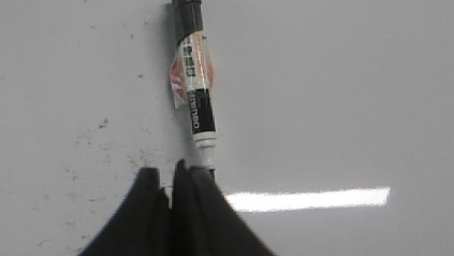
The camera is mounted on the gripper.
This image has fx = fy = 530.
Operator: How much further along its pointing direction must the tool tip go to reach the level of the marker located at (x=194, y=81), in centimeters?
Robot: 21.8
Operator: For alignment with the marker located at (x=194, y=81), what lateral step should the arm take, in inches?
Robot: right 0.6
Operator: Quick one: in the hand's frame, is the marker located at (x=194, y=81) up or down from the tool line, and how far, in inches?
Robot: down 1.7
